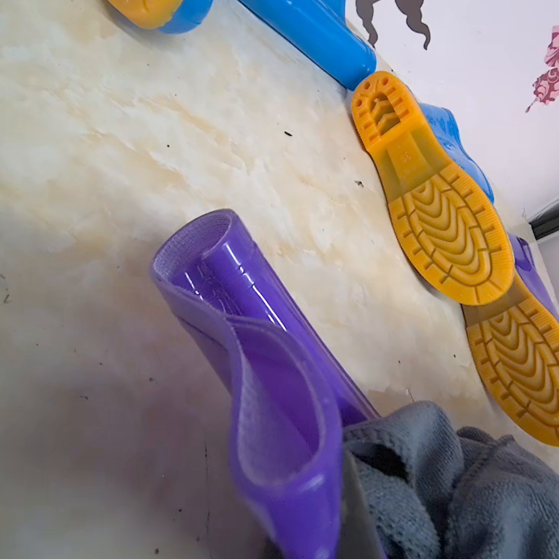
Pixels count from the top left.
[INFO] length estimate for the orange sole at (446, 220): 9.2 inches
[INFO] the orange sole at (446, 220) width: 3.0 inches
